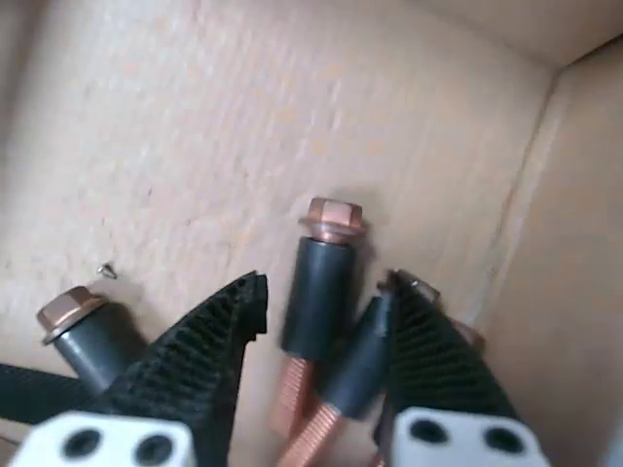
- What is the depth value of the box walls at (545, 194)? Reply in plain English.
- It's 0.127 meters away.
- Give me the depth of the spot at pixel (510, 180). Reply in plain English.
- Close to 0.137 meters.
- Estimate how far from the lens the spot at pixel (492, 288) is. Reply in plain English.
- Maybe 0.137 meters.
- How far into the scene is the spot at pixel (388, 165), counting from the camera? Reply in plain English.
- Somewhere near 0.137 meters.
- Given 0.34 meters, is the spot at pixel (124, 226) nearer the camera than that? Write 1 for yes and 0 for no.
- 1
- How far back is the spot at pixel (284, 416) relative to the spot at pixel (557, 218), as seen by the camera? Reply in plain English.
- 0.020 meters, approximately.
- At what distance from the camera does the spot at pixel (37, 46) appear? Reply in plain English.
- Around 0.135 meters.
